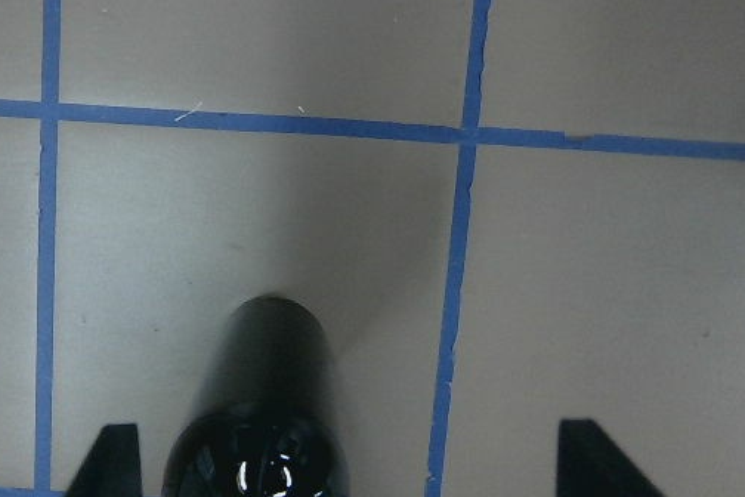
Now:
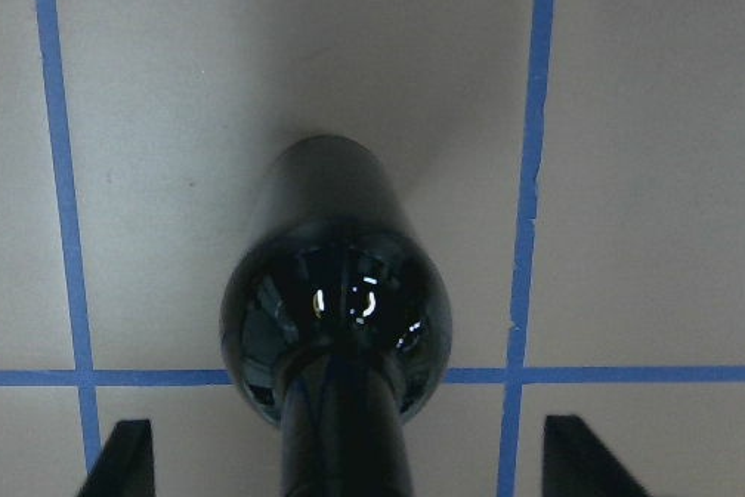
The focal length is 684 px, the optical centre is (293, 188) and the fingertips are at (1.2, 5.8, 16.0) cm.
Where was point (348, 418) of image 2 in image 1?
out of view
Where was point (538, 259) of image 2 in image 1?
[453, 417]
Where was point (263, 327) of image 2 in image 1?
[197, 489]
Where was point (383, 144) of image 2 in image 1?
[324, 308]
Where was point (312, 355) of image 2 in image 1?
out of view
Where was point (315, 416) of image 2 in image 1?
out of view
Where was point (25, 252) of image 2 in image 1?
[2, 378]
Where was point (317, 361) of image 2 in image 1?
out of view
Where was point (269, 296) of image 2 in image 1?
[205, 462]
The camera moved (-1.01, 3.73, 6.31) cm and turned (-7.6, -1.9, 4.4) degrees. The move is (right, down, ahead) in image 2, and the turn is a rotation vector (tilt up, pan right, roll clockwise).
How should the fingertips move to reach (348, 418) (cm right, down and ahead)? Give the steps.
In image 1: out of view, so can't triangulate
Depth ≈ 14.9 cm
Right of the camera = (x - centre x) · depth / focal length = (348 - 293) · 14.9 / 684 = 1.2 cm
Down from the camera = (y - centre y) · depth / focal length = (418 - 188) · 14.9 / 684 = 5.0 cm
From the fingertips = (right, down, depth) - fingertips = (1.2, 5.0, 14.9) - (1.2, 5.8, 16.0) = (0.0, -0.8, -1.1) cm
If I closed now, would that point be between the fingertips? yes
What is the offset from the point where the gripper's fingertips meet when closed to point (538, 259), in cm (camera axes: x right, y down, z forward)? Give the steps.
In image 1: (453, 417)
Lens distortion: small
Corrected for the turn = (453, 417) rotated by (7.6, 1.9, -4.4) degrees = (485, 308)
Shift in x = 485 - 538 = -53 px
Pixels from centre = 485 - 293 = 192 px
Depth = (focal length · move right - pixels from centre · move ahead) / shift = (684 · (-1.01) - 192 · 6.31) / (-53) = (-690.84 - 1211.52) / (-53) = -1902.36 / (-53) = 35.9 cm
Right of the camera = (x - centre x) · depth / focal length = (538 - 293) · 35.9 / 684 = 12.9 cm
Down from the camera = (y - centre y) · depth / focal length = (259 - 188) · 35.9 / 684 = 3.7 cm
From the fingertips = (right, down, depth) - fingertips = (12.9, 3.7, 35.9) - (1.2, 5.8, 16.0) = (11.7, -2.1, 19.9) cm
If I closed now, would that point be between the fingertips? no
